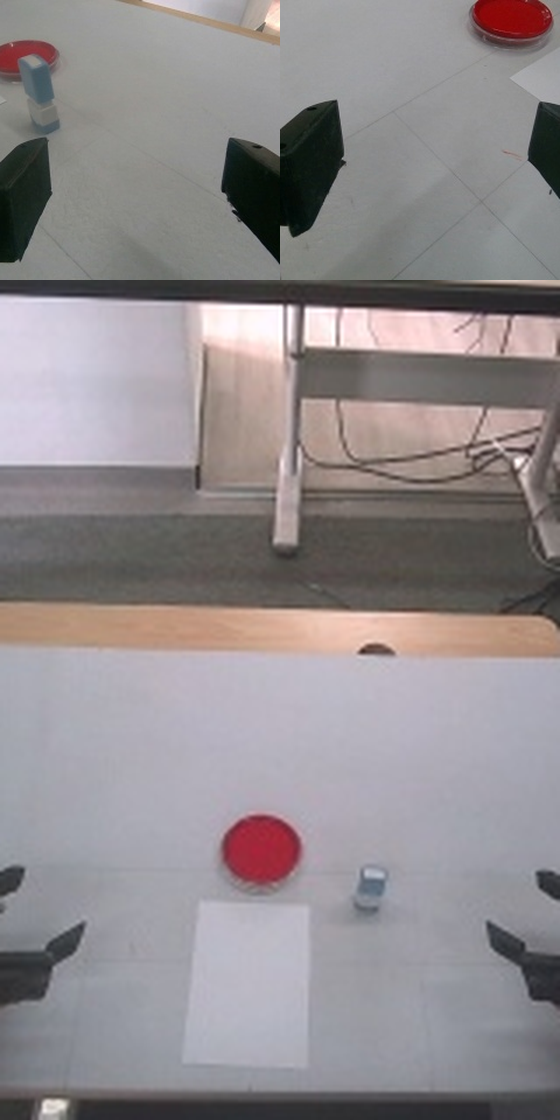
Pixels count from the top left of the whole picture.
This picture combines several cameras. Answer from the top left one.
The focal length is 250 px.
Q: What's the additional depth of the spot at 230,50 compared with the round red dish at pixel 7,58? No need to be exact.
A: 8 centimeters
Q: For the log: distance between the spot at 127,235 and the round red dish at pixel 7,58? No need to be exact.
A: 24 centimeters
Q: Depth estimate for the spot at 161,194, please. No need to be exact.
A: 17 centimeters
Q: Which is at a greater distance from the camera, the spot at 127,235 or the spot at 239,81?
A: the spot at 239,81
